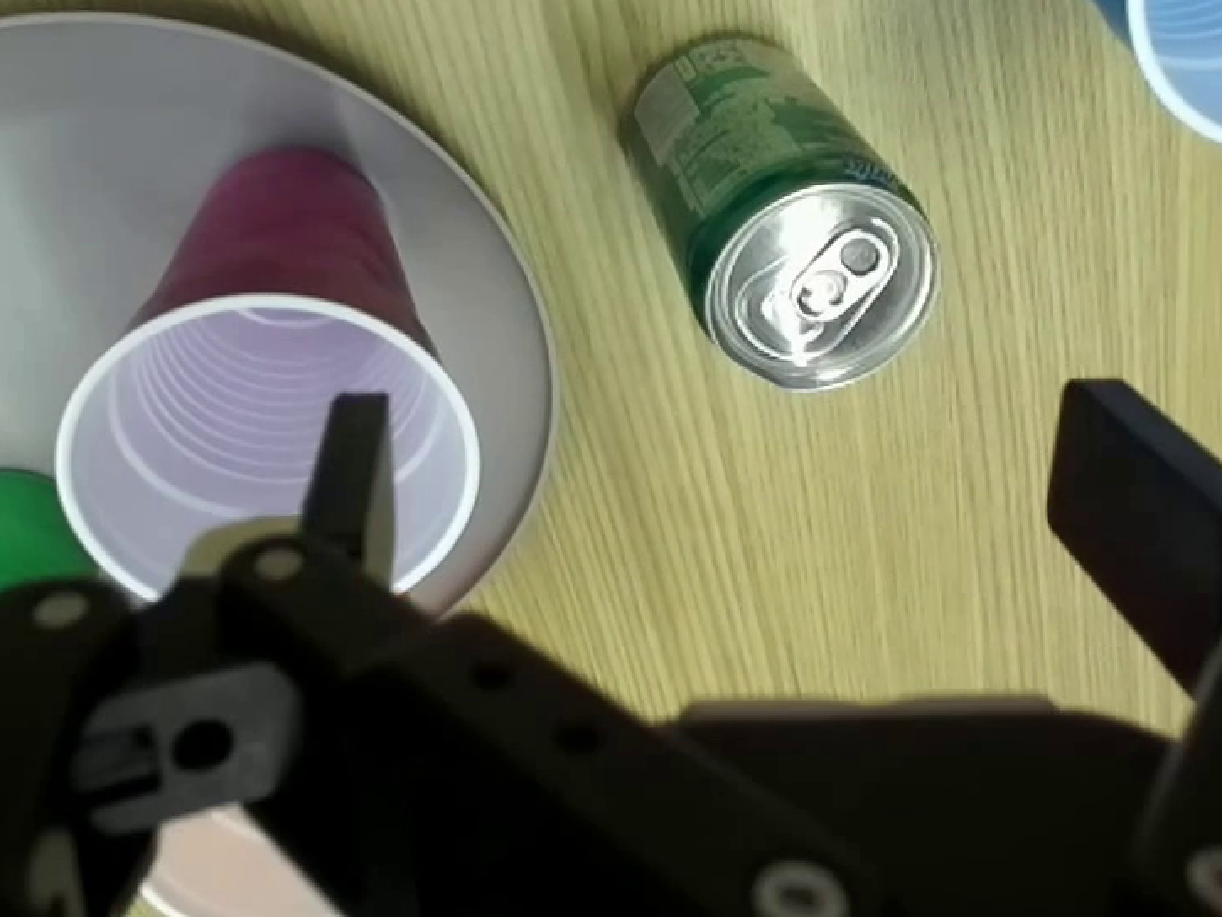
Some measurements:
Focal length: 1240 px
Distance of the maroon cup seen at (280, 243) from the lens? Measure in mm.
Roughly 289 mm.
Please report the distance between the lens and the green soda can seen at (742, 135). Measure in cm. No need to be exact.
Roughly 30 cm.
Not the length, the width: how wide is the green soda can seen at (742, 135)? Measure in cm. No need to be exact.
Roughly 6 cm.
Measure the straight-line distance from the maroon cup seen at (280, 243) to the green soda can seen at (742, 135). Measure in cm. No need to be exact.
Roughly 11 cm.
